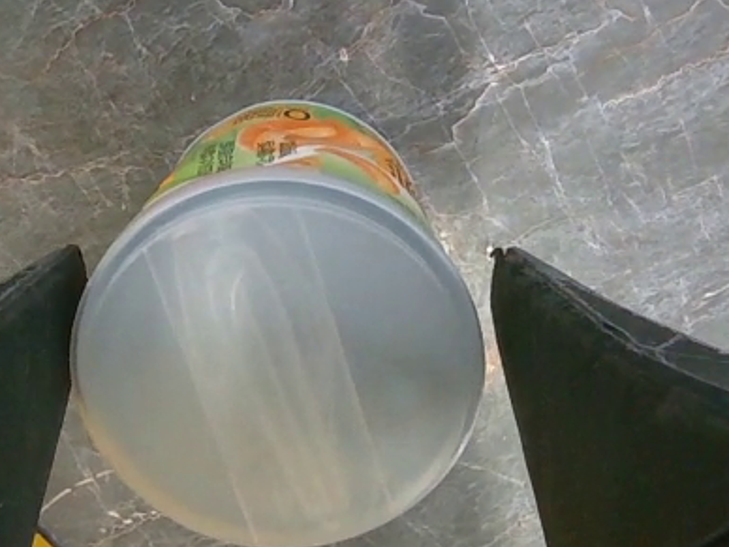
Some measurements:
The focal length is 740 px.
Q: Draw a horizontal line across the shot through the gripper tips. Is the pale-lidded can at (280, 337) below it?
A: yes
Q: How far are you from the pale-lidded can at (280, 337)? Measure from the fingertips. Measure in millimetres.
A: 24 millimetres
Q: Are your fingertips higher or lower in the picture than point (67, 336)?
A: higher
